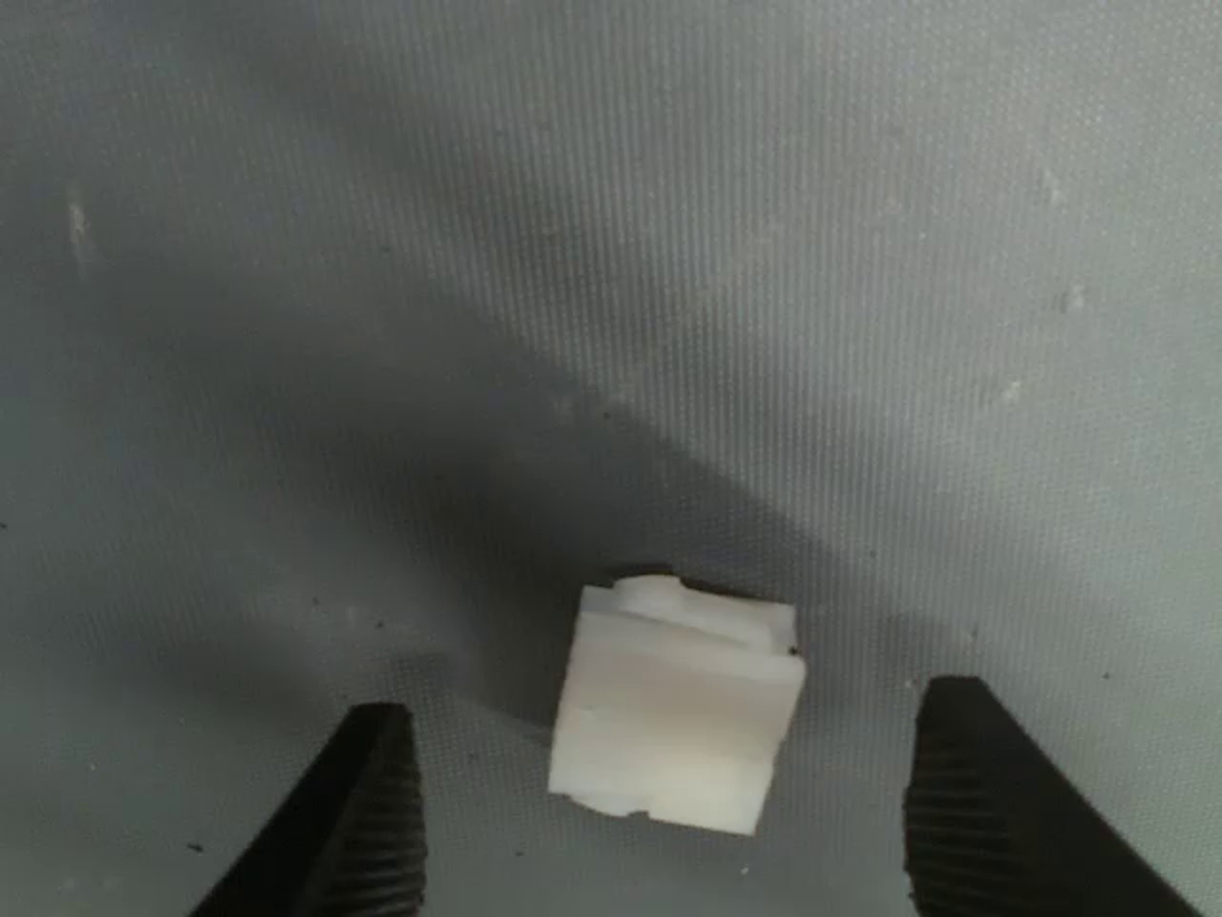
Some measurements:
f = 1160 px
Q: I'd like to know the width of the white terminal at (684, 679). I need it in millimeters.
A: Approx. 25 millimeters.
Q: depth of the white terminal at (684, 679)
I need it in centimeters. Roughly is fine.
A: Approx. 13 centimeters.
